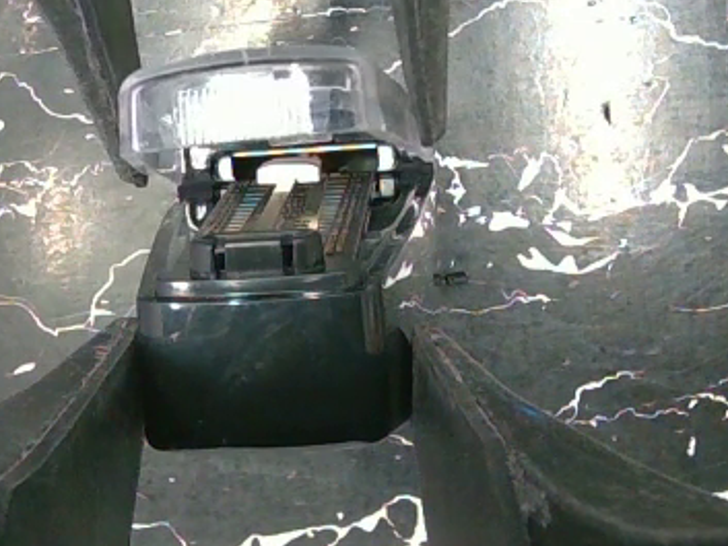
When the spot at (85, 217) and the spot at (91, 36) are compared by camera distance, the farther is the spot at (85, 217).
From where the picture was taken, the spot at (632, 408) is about 31.9 cm away.
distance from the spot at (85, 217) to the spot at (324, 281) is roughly 23.2 cm
